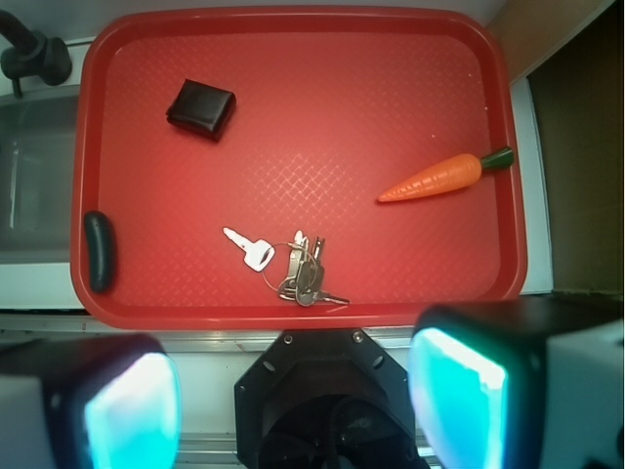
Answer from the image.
1. Tell me how long the carrot is, end to end.
a) 6.1 cm
b) 2.8 cm
c) 28.1 cm
d) 13.1 cm
d) 13.1 cm
2. Looking at the black box, how wide is it?
a) 7.7 cm
b) 5.0 cm
c) 17.9 cm
d) 11.7 cm
b) 5.0 cm
3. Along the viewing direction, how far away is the black box?
a) 14.1 cm
b) 28.4 cm
b) 28.4 cm
4. Am I right that the carrot is wider than 6 cm?
a) No
b) Yes
a) No
5. Measure how far the carrot at (437, 179) and the black box at (201, 108) are from each other.
a) 31.4 cm
b) 15.4 cm
c) 22.0 cm
c) 22.0 cm
